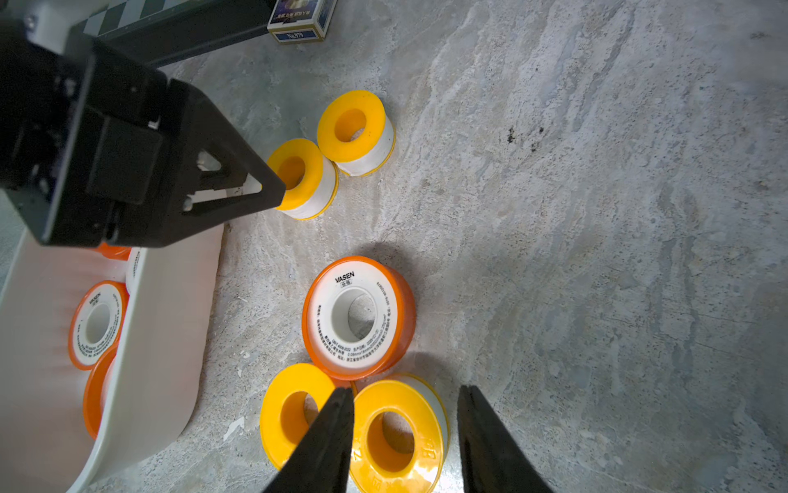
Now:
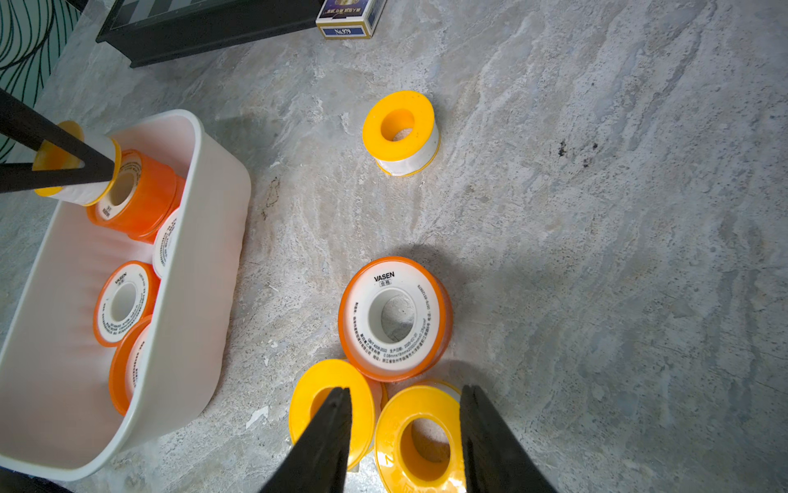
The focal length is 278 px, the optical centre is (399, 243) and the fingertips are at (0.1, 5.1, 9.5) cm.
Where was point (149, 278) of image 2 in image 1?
[122, 298]
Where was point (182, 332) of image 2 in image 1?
[151, 353]
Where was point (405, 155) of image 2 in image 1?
[359, 154]
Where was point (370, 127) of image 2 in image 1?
[325, 130]
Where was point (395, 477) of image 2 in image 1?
[364, 471]
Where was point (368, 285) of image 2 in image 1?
[329, 287]
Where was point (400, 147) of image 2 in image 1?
[354, 147]
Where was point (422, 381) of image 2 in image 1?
[388, 376]
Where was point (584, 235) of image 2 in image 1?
[535, 218]
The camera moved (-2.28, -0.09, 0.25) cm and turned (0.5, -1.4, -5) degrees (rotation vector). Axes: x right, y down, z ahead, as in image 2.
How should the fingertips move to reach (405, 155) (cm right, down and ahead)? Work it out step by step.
In image 1: (359, 154)
Lens distortion: small
With the camera's turn undone = (359, 154) rotated by (-0.5, 1.4, 5) degrees = (374, 154)
Parallax in x = 374 - 405 = -31 px
Pixels from centre = 374 - 399 = -25 px
Depth = (focal length × move right - pixels from centre × move ahead) / parallax = (278 × (-2.28) - (-25) × 0.25) / (-31) = (-633.84 - (-6.25)) / (-31) = -627.59 / (-31) = 20.2 cm
Right of the camera ≈ 0.4 cm
Down from the camera ≈ -6.0 cm
From the fingertips = (right, down, depth) - fingertips = (0.4, -6.0, 20.2) - (0.1, 5.1, 9.5) = (0.3, -11.1, 10.7) cm
Between the fingers? no
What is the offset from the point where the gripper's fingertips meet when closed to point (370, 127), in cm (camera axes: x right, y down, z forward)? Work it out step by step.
In image 1: (325, 130)
Lens distortion: small
With the camera's turn undone = (325, 130) rotated by (-0.5, 1.4, 5) degrees = (342, 128)
Parallax in x = 342 - 370 = -28 px
Pixels from centre = 342 - 399 = -57 px
Depth = (focal length × move right - pixels from centre × move ahead) / parallax = (278 × (-2.28) - (-57) × 0.25) / (-28) = (-633.84 - (-14.25)) / (-28) = -619.59 / (-28) = 22.1 cm
Right of the camera ≈ -2.3 cm
Down from the camera ≈ -8.6 cm
From the fingertips = (right, down, depth) - fingertips = (-2.3, -8.6, 22.1) - (0.1, 5.1, 9.5) = (-2.4, -13.7, 12.6) cm
Between the fingers? no
